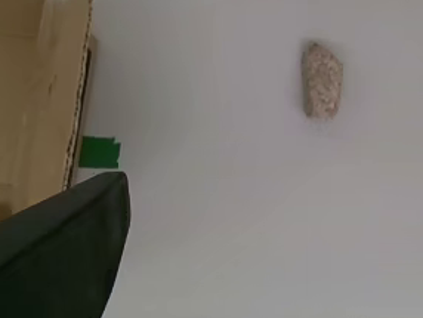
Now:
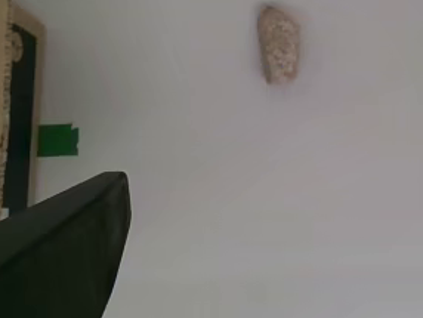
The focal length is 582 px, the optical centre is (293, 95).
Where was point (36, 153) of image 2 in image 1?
[77, 162]
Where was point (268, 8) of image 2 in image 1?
[314, 45]
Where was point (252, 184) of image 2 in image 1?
[283, 214]
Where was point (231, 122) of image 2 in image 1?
[268, 151]
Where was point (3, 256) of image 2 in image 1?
on the gripper
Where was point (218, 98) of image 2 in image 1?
[257, 127]
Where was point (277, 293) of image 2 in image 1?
out of view
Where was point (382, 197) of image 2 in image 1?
[408, 239]
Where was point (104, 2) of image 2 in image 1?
[157, 25]
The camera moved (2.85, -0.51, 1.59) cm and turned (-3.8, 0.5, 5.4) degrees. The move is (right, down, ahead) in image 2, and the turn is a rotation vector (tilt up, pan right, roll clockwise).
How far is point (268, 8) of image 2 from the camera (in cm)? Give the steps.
Match in image 1: (314, 45)
Lens distortion: small
Without the rotation = (314, 45) rotated by (3.8, -0.5, -5.4) degrees = (302, 4)
Disparity in x = 302 - 268 = 34 px
Pixels from centre = 302 - 293 = 9 px
Depth = (focal length * move right - pixels from centre * move ahead) / disparity = (582 * 2.85 - 9 * 1.59) / 34 = (1658.7 - 14.31) / 34 = 1644.39 / 34 = 48.4 cm
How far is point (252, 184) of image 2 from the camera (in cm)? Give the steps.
Match in image 1: (283, 214)
Lens distortion: small
Without the rotation = (283, 214) rotated by (3.8, -0.5, -5.4) degrees = (287, 175)
Disparity in x = 287 - 252 = 35 px
Pixels from centre = 287 - 293 = -6 px
Depth = (focal length * move right - pixels from centre * move ahead) / disparity = (582 * 2.85 - (-6) * 1.59) / 35 = (1658.7 - (-9.54)) / 35 = 1668.24 / 35 = 47.7 cm
